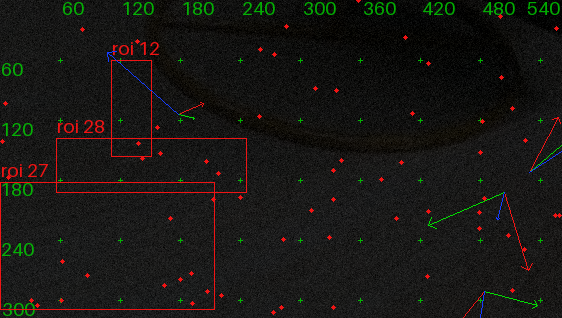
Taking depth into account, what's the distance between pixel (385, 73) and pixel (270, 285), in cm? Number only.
12.6
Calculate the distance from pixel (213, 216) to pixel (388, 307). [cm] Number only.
5.7
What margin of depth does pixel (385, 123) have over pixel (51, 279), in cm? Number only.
7.5
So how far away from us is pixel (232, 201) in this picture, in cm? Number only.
21.0
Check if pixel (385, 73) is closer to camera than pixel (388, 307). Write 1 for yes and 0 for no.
0
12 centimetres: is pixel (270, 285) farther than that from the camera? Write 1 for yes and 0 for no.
1
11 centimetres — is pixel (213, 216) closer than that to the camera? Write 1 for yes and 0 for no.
0
